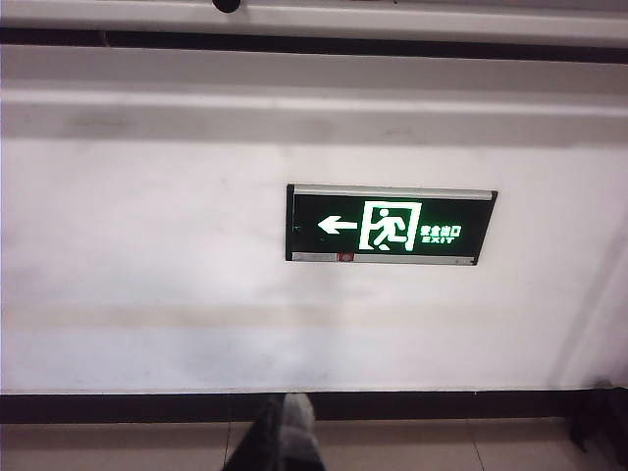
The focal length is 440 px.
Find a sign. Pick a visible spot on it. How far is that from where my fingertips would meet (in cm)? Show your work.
Where the fingertips would meet: pixel (277, 407), depth ≈ 9.6 cm
Sign: pixel (376, 225), depth ≈ 80.4 cm
Forward = object depth - fingertip depth = 80.4 - 9.6 = 70.8 cm
Right of the fingertips ≈ 11.1 cm
Down from the fingertips ≈ -5.3 cm
Total distance = sqrt(forward^2 + right^2 + down^2) = sqrt(70.8^2 + 11.1^2 + (-5.3)^2) = 71.9 cm
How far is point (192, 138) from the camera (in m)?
0.70
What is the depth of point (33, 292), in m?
0.86
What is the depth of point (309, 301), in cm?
90.9
